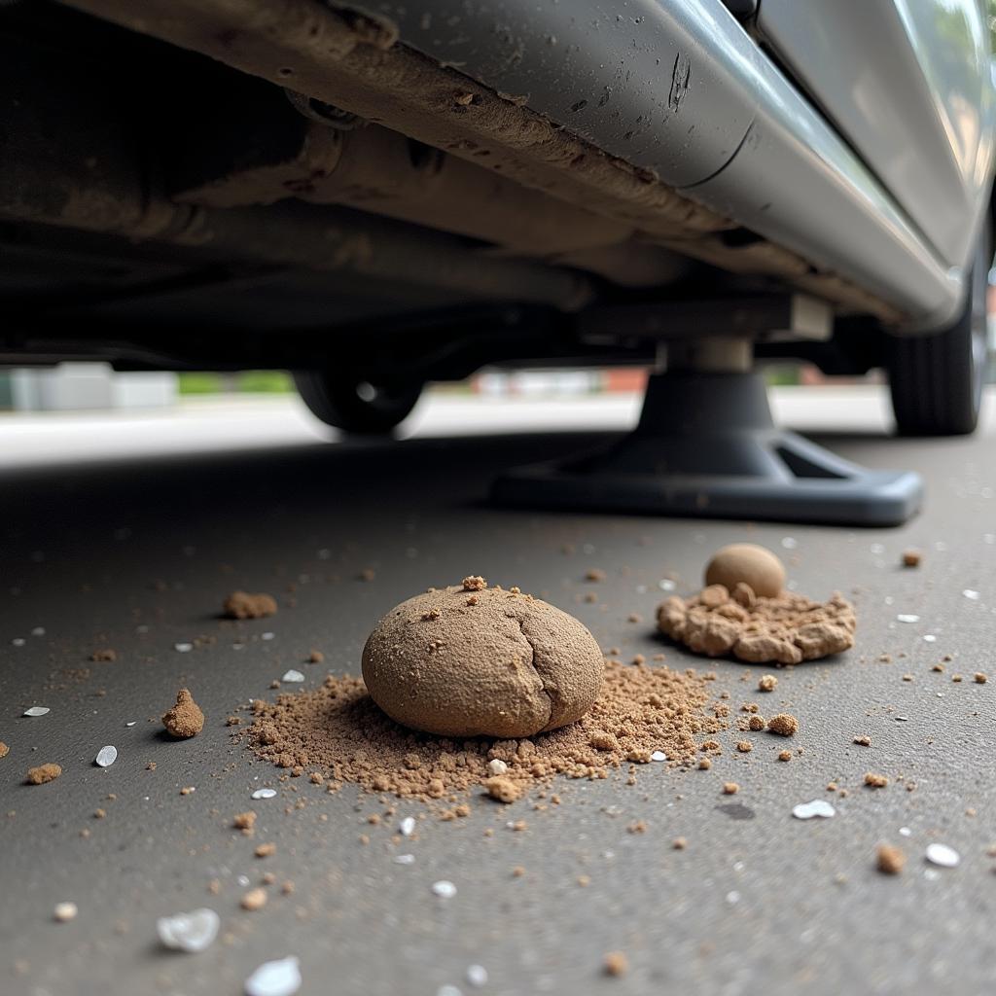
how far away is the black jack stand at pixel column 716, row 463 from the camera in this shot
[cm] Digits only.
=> 89.5
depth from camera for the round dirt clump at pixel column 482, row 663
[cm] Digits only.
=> 45.2
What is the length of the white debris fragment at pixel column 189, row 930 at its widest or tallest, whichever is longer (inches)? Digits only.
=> 0.6
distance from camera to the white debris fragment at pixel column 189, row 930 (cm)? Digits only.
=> 36.0
